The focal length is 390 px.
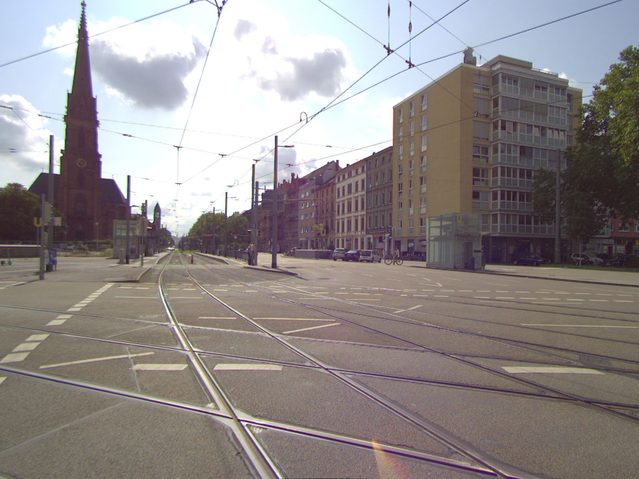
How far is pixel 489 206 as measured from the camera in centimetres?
4775

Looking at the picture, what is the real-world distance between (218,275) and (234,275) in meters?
0.91

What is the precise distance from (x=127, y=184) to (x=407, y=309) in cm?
3154

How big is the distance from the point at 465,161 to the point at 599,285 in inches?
1273

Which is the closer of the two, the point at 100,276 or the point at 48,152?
the point at 100,276

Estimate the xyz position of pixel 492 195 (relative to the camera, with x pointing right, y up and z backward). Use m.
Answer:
(22.59, 5.49, -50.91)

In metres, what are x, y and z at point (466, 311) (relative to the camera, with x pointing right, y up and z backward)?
(3.55, -1.66, -9.40)

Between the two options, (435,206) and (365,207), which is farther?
(365,207)

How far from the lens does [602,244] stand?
5886 cm

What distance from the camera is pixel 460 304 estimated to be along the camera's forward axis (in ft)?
34.1

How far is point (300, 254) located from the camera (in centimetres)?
6699

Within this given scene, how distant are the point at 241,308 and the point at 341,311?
2438 mm

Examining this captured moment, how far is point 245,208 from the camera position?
37.2 m

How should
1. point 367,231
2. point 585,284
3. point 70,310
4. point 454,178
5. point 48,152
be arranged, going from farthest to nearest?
1. point 367,231
2. point 454,178
3. point 48,152
4. point 585,284
5. point 70,310

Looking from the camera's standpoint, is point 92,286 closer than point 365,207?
Yes

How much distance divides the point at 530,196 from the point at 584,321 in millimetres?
45851

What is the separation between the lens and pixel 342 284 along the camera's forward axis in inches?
629

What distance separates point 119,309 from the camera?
9.20 m

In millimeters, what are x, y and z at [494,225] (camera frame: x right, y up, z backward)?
(21085, 1630, -47034)

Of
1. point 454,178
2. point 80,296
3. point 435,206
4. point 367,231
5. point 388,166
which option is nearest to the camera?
point 80,296

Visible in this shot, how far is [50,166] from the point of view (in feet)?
77.5

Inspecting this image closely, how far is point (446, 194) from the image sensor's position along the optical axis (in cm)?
4825

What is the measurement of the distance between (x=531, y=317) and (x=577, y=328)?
1214mm
